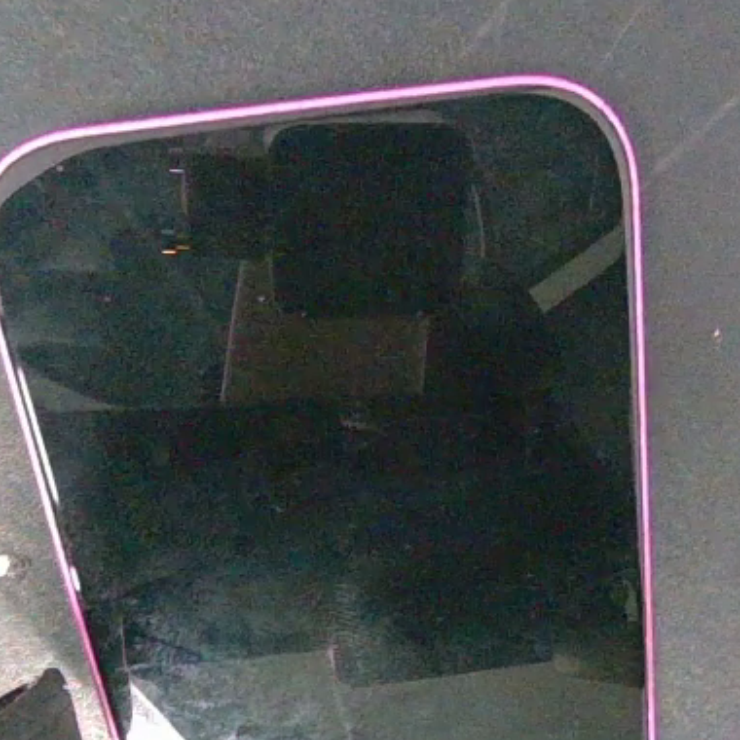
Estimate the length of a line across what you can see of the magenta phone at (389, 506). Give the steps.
Real size: about 7.7 cm
Edges: (46, 518), (650, 498)
Size in the image = sqrt((650 - 46)^2 + (518 - 498)^2) = 604 px
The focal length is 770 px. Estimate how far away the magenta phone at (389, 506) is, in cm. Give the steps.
Distance from the camera = focal length * real size / size in the image = 770 * 7.7 / 604 = 9.8 cm
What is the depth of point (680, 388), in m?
0.101
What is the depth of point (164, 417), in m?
0.092
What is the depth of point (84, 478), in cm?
9.3
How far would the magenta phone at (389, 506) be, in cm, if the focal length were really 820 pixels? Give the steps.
Distance from the camera = focal length * real size / size in the image = 820 * 7.7 / 604 = 10.5 cm
